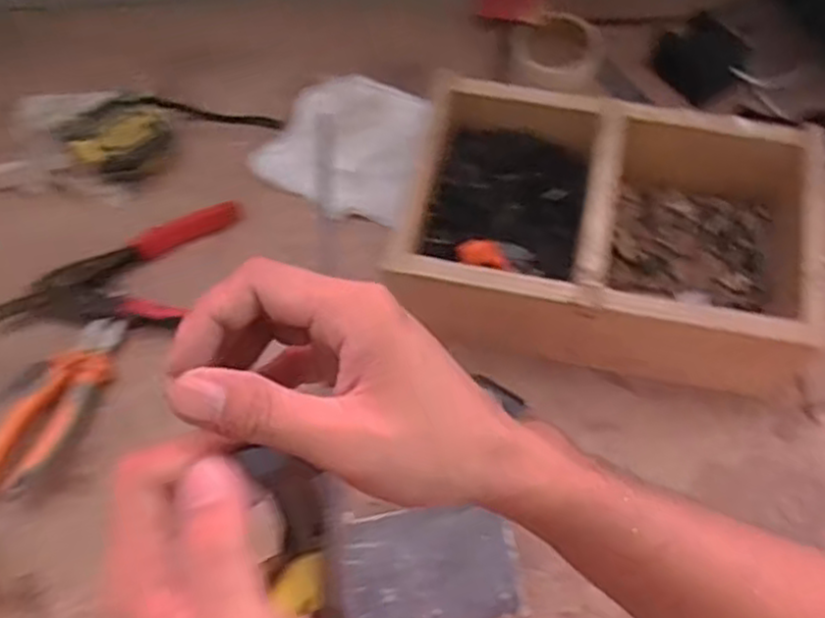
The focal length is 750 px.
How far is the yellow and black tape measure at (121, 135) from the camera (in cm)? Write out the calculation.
Opposite edges: (54, 133), (174, 133)
Real size ≈ 11.9 cm
Size in the image = 174 - 54 = 120 px
Depth = focal length · real size / size in the image = 750 · 11.9 / 120 = 74.4 cm
